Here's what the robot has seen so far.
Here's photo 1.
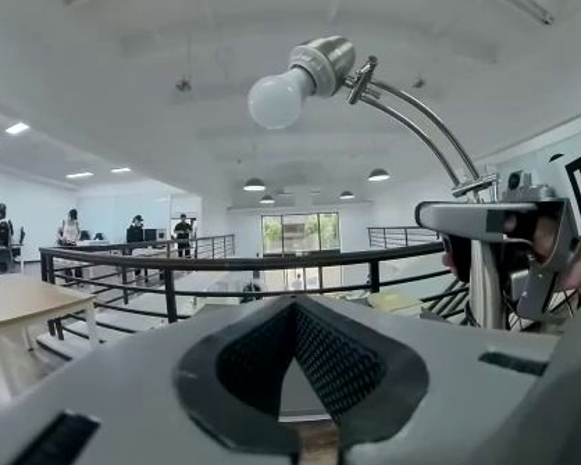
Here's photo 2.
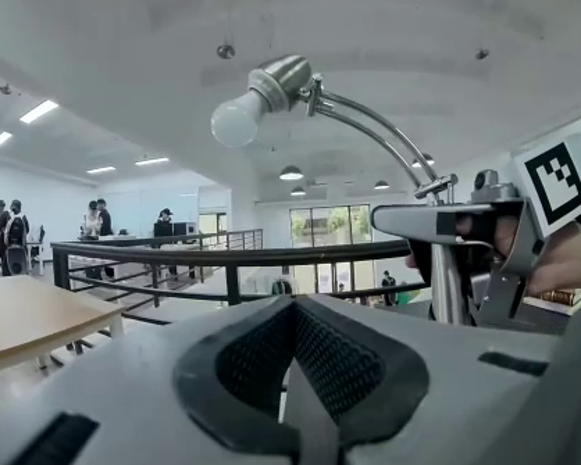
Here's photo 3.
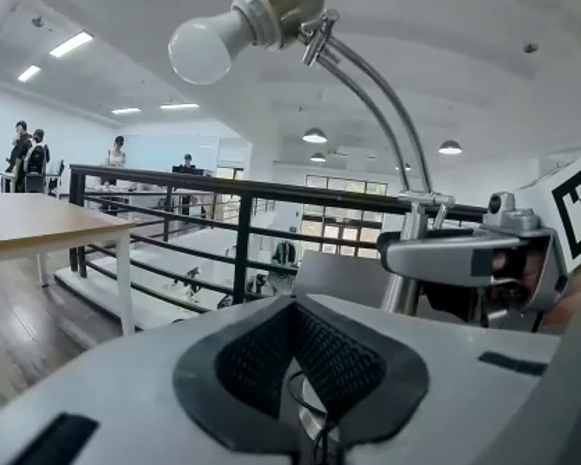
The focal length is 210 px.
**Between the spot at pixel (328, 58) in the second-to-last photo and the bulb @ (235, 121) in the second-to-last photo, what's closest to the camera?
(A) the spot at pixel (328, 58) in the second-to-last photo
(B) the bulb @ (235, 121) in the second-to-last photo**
B

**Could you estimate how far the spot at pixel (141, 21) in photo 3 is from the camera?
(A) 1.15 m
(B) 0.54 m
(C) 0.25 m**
A

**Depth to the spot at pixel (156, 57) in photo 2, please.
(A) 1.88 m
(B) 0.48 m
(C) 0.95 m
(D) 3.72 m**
A

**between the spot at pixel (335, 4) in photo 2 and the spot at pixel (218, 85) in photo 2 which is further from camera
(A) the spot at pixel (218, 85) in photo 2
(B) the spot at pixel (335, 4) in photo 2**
A

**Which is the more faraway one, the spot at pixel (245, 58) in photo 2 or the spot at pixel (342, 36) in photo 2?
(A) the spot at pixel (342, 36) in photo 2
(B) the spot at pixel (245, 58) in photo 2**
B

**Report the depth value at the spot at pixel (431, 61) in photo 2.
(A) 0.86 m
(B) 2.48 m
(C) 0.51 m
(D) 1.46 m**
B

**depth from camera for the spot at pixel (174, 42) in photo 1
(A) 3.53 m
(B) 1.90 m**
B

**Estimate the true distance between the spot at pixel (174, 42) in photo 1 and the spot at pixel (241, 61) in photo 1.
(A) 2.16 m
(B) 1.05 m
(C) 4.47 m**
B

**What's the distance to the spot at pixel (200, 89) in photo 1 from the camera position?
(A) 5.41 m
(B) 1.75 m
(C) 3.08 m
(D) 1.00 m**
C

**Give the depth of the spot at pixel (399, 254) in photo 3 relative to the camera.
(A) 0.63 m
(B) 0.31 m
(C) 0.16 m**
C

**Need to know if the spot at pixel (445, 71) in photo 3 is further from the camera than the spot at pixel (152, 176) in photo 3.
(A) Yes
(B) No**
A

